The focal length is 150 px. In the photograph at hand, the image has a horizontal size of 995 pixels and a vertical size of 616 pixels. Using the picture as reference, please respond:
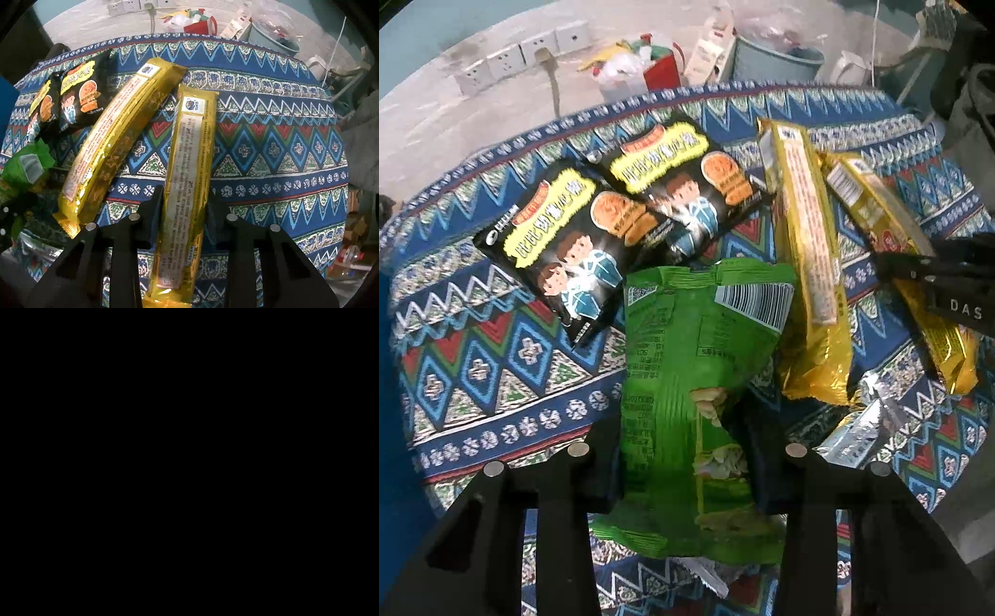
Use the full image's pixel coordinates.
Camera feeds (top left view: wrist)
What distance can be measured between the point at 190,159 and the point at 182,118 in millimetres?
34

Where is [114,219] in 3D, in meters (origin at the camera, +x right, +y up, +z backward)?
(-0.068, -0.066, -0.123)

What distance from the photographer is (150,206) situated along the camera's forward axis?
0.290 ft

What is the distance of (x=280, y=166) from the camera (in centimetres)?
13.3

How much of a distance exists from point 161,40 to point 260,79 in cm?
14.7

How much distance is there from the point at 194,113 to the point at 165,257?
113 mm

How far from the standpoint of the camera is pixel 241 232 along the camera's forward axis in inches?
2.49

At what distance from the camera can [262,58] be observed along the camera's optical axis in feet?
0.504

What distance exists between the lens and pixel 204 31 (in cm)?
41.2

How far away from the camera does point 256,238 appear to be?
0.198ft

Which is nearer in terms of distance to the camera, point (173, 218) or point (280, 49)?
point (173, 218)

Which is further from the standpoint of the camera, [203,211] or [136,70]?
[136,70]

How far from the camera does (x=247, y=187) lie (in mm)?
131

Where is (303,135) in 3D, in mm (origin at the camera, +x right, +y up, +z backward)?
(150, 22, -135)

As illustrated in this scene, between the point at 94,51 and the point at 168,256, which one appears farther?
the point at 94,51

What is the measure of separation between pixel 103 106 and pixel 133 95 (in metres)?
0.042

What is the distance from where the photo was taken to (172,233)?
0.089 m
